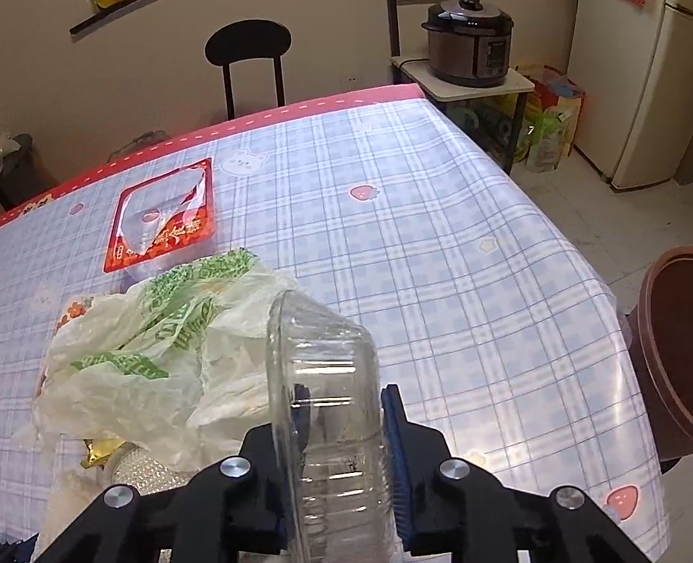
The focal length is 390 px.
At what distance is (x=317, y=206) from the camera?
0.413 metres

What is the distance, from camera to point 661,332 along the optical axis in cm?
43.1

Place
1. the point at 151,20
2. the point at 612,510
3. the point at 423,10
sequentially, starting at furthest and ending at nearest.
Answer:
the point at 423,10 → the point at 151,20 → the point at 612,510

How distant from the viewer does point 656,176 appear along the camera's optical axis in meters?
1.300

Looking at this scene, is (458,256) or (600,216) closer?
(458,256)

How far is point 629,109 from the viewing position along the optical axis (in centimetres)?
107.5

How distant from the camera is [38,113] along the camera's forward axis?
3.165 ft

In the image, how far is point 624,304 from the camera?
3.485 ft

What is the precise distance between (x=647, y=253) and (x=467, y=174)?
4.211 ft

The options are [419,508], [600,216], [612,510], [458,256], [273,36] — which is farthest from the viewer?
[600,216]

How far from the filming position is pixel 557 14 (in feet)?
3.973

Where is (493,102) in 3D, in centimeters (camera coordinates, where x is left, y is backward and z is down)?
(-59.8, -138.2, -73.3)

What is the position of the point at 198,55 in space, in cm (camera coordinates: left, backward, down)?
(49.6, -108.3, -77.2)

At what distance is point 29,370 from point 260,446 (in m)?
0.442

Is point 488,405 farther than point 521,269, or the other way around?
point 521,269

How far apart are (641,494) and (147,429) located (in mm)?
321

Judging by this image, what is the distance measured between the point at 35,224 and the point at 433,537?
72.8 centimetres

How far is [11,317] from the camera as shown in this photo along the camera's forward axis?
39.4cm

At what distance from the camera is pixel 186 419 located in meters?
0.174

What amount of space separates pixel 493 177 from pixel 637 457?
0.296m

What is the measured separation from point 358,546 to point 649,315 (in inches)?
15.23

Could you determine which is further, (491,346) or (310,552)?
(491,346)

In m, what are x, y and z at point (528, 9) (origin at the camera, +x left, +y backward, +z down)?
(-0.766, -1.198, -1.152)
